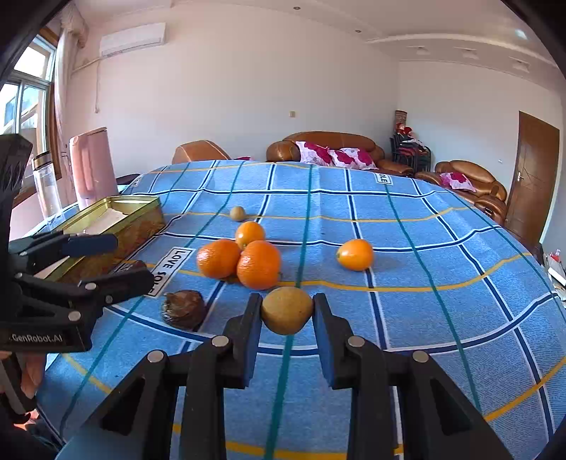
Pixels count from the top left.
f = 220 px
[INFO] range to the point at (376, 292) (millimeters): 202
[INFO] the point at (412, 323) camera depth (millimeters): 163
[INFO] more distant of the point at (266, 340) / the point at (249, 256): point at (249, 256)
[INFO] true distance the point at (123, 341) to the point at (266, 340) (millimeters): 129
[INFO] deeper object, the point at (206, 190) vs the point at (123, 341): point at (206, 190)
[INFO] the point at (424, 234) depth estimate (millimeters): 282
